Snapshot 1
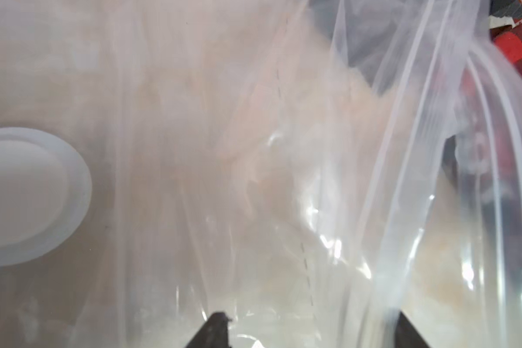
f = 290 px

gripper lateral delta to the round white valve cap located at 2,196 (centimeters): 13 to the left
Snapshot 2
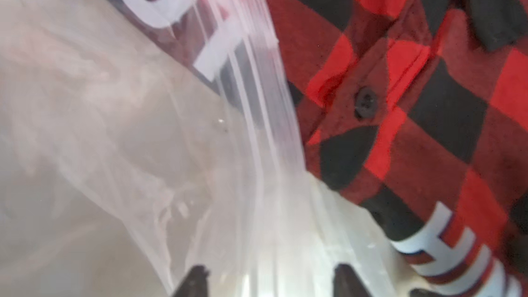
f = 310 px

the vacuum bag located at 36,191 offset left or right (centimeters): 10 to the left
